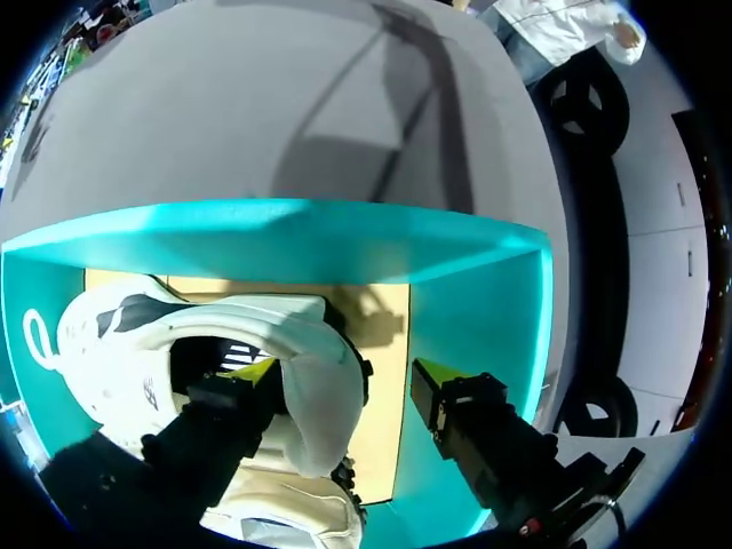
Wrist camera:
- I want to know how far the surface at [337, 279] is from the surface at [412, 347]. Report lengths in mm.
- Around 87 mm.
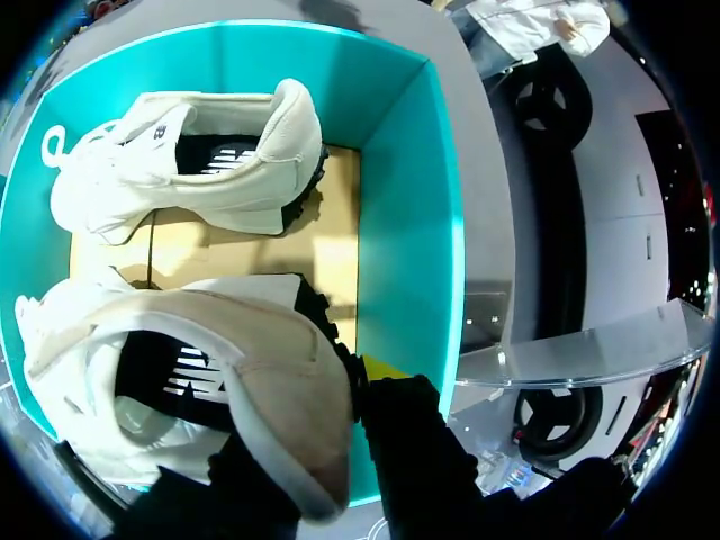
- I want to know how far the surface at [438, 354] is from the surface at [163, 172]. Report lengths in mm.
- Around 179 mm.
